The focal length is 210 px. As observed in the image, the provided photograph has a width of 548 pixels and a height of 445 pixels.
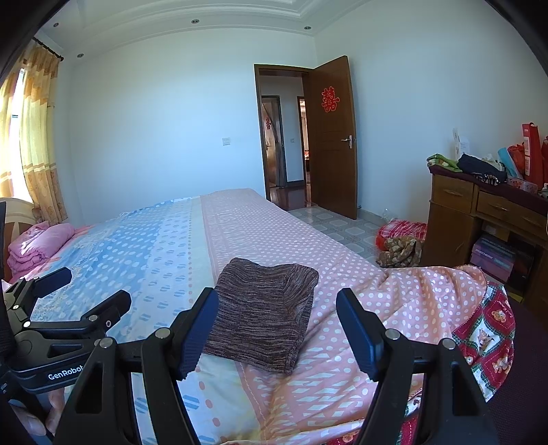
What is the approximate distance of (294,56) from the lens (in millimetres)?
2110

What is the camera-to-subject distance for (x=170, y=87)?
1770 mm

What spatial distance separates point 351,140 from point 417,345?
2.442 m

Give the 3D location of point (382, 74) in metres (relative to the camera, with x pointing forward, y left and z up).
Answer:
(1.441, -1.072, 1.618)

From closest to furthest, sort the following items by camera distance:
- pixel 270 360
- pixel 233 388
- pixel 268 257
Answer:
pixel 233 388, pixel 270 360, pixel 268 257

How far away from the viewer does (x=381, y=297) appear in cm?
38.0

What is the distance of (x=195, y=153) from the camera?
218.7 cm

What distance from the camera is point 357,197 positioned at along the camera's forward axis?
7.686 ft

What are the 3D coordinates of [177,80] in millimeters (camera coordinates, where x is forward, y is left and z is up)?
(1774, 1147, 1826)

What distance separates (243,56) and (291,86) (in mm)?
2092

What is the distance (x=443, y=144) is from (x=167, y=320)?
6.590 feet

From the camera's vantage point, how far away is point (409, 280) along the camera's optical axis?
16.28 inches

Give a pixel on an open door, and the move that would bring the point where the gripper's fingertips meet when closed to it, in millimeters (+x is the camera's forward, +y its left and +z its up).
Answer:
(332,137), offset (2211, -710, 1255)

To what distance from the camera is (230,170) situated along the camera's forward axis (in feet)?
7.920

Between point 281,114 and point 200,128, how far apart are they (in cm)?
230.9

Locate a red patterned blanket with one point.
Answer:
[486,335]

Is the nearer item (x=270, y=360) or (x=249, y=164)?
(x=270, y=360)

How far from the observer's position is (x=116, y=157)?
1.808 meters

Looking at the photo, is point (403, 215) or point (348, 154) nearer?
point (403, 215)

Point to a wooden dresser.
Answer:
[480,219]
